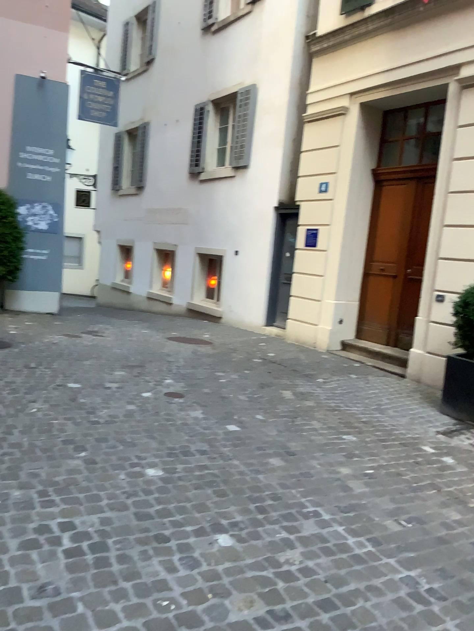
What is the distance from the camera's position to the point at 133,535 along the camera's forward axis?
233 centimetres

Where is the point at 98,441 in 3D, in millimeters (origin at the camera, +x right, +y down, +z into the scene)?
(-860, 832, 3289)

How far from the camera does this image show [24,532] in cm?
222

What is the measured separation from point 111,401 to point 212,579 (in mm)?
2238

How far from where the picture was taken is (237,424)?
4.13 m

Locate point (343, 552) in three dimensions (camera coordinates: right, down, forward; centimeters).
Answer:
(51, 116, 249)

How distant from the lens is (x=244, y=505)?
2.80m

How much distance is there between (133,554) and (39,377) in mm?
2594

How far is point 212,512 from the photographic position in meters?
2.66

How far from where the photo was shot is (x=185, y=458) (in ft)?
10.7

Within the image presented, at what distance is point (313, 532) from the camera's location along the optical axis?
263 cm

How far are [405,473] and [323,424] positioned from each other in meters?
0.91

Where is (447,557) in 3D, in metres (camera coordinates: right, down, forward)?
(1.03, 1.22, 2.58)

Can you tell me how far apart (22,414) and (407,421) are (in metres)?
3.24

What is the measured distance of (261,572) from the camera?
7.31ft

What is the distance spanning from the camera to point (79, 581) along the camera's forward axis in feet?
6.47
